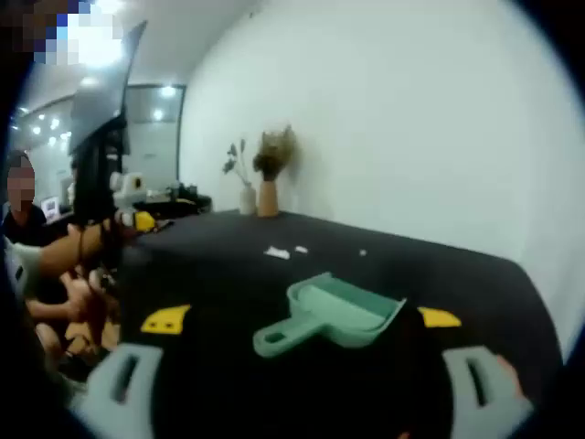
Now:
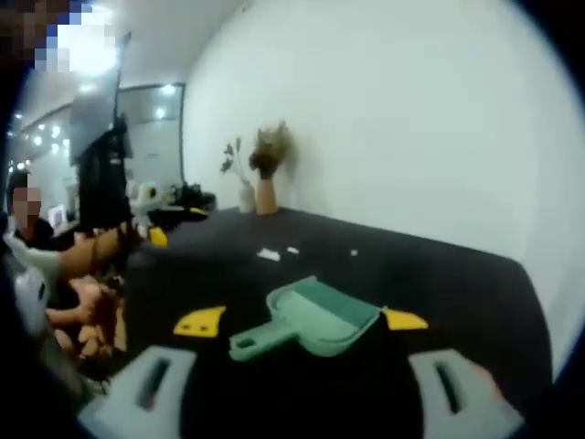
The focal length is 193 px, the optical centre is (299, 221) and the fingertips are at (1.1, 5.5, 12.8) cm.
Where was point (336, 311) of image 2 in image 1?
[359, 303]
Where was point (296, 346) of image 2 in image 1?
[321, 339]
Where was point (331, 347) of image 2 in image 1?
[361, 338]
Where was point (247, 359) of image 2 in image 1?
[277, 354]
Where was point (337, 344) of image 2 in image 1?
[367, 334]
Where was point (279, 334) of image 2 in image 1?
[308, 326]
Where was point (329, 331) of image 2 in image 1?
[359, 321]
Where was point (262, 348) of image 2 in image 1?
[293, 342]
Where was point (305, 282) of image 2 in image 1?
[321, 278]
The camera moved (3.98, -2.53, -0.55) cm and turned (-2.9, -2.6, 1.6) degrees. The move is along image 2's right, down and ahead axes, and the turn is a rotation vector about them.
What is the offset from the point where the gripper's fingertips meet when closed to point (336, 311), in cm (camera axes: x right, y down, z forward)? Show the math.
Match in image 1: (359, 303)
Lens distortion: small
Without the rotation = (359, 303) rotated by (2.9, 2.6, -1.6) degrees = (370, 291)
Parallax in x = 370 - 336 = 34 px
Pixels from centre = 370 - 299 = 71 px
Depth = (focal length * move right - pixels from centre * move ahead) / parallax = (193 * 3.98 - 71 * (-0.55)) / 34 = (768.14 - (-39.05)) / 34 = 807.19 / 34 = 23.7 cm
Right of the camera: about 4.9 cm
Down from the camera: about 12.2 cm
Offset = (right, down, depth) - fingertips = (4.9, 12.2, 23.7) - (1.1, 5.5, 12.8) = (3.8, 6.7, 10.9) cm
Between the fingers? no
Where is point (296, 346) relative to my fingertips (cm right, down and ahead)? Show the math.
Match in image 1: (321, 339)
Lens distortion: too large to triangulate
Depth: about 19.4 cm
Right of the camera: about -0.4 cm
Down from the camera: about 14.9 cm
Offset = (right, down, depth) - fingertips = (-0.4, 14.9, 19.4) - (1.1, 5.5, 12.8) = (-1.5, 9.4, 6.6) cm
Between the fingers? no
